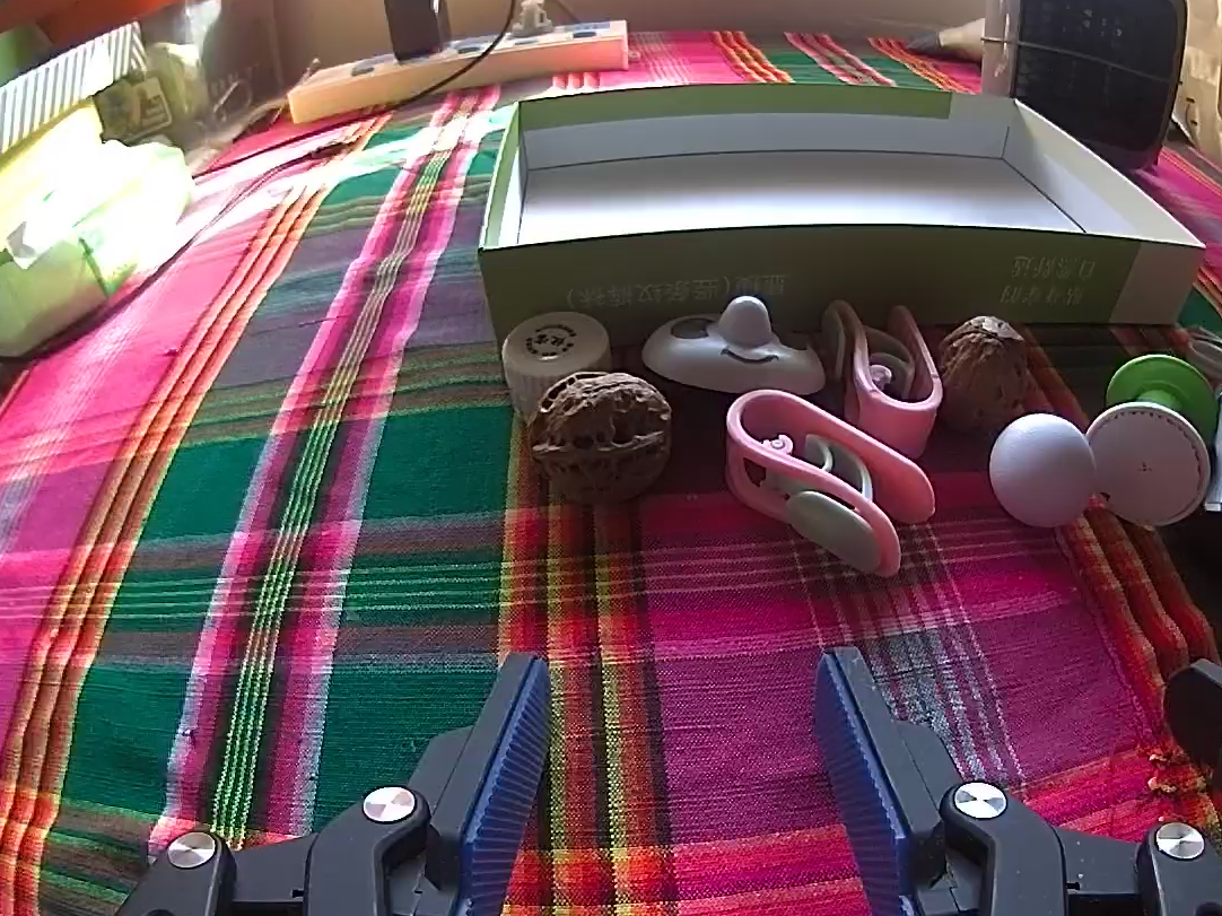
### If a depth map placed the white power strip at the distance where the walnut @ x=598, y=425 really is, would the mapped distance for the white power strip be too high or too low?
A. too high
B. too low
B

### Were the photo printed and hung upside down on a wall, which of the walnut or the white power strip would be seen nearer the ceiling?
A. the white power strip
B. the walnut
B

